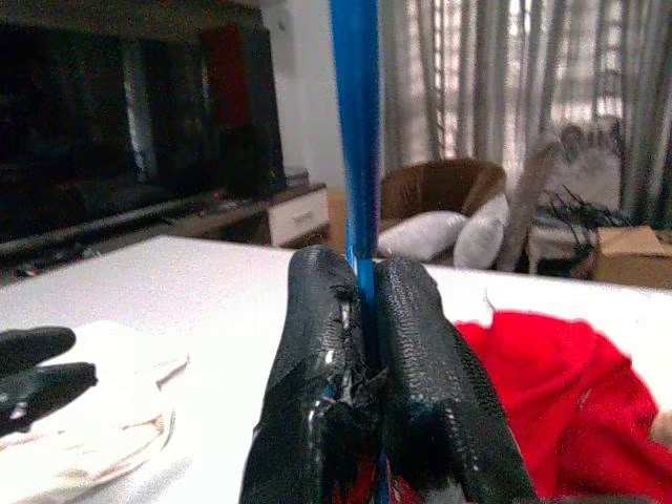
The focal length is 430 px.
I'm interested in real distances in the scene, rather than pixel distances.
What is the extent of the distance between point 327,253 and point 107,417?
14.87 inches

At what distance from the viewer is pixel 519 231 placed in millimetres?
993

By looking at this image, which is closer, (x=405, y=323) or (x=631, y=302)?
(x=405, y=323)

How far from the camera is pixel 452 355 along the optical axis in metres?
0.065

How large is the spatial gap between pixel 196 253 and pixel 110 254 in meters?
0.172

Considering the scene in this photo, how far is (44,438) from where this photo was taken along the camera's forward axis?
1.118 feet

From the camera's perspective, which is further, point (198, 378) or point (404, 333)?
point (198, 378)

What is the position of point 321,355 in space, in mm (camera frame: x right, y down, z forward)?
(-2, 16, 62)

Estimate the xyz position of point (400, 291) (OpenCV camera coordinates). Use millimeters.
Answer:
(12, 8, 79)

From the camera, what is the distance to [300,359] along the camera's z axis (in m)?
0.063

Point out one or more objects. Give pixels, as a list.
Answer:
- hanger [355, 126]

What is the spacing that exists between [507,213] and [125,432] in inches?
35.43

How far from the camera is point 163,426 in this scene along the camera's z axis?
1.216 feet

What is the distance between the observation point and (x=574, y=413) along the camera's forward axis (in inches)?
10.96

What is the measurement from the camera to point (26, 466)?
319 mm

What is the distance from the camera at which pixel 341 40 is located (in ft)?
0.204

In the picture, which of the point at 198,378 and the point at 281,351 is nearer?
the point at 281,351

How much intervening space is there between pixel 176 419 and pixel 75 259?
35.26 inches
